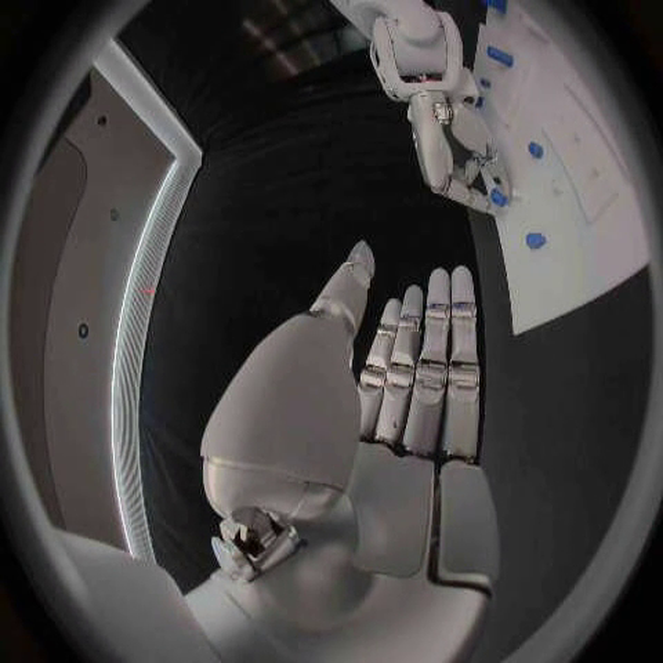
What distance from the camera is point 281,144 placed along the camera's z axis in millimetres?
952

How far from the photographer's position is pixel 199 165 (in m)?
1.16

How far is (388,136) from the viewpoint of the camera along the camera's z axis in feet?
2.59

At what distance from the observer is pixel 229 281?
0.78 meters

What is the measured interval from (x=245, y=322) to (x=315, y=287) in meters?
0.31

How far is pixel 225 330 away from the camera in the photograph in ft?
2.36

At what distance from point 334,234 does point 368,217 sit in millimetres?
142

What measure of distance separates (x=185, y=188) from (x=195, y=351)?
115.9 centimetres

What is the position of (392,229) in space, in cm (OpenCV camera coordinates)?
(21.3, -29.9, 65.5)

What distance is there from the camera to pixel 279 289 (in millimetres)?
710

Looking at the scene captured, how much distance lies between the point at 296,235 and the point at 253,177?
1.796 feet

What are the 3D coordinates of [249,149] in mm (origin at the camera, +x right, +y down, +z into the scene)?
(-611, -1017, 1028)

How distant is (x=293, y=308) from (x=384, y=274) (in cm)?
33.7

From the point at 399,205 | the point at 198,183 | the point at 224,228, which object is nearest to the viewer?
the point at 399,205

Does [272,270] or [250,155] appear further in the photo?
[250,155]

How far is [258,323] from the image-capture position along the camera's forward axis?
69.7 cm

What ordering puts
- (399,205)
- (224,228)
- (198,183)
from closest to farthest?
(399,205) → (224,228) → (198,183)

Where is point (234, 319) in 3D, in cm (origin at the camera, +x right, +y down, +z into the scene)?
(-42.4, -3.4, 72.4)

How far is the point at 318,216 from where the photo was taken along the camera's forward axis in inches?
29.47

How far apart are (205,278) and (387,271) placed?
0.86 metres

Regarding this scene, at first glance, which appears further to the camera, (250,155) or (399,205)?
(250,155)

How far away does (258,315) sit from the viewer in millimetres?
705

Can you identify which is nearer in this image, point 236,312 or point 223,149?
point 236,312
